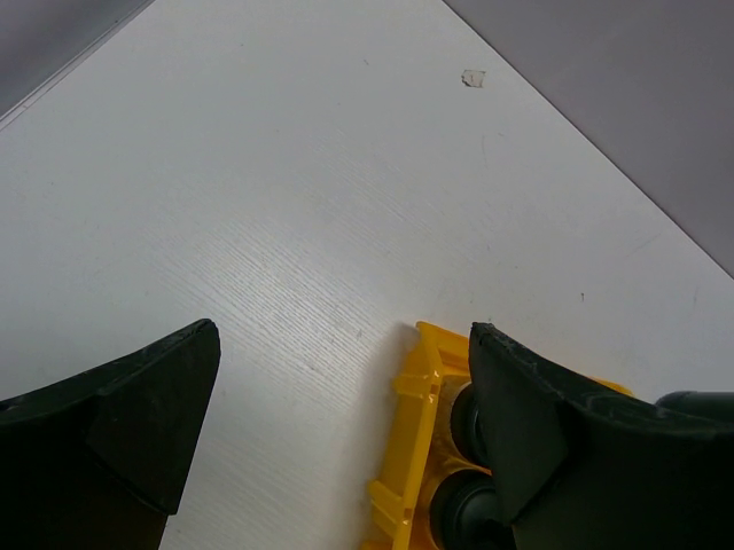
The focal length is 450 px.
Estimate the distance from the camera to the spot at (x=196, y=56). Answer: 39.7 cm
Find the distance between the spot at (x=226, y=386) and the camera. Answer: 36.1 cm
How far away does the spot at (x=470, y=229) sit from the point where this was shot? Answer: 45.8 cm
